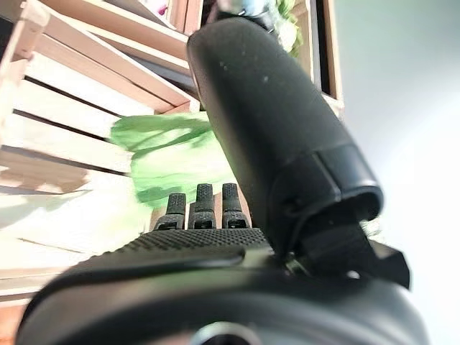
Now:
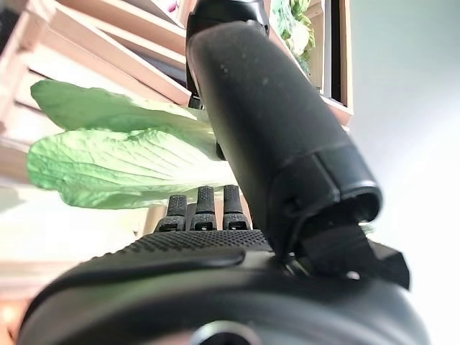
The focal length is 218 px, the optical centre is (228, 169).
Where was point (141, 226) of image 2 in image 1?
[145, 226]
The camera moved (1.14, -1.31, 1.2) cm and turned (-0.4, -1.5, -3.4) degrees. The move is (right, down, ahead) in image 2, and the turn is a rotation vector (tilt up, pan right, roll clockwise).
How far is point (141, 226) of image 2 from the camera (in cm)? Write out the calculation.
Same point in image 1: (145, 226)
Lens distortion: small
Corrected for the turn = (145, 226) rotated by (0.4, 1.5, 3.4) degrees = (148, 219)
Shift in x = 148 - 141 = 7 px, too small to triangulate
Depth by eye: about 52.6 cm
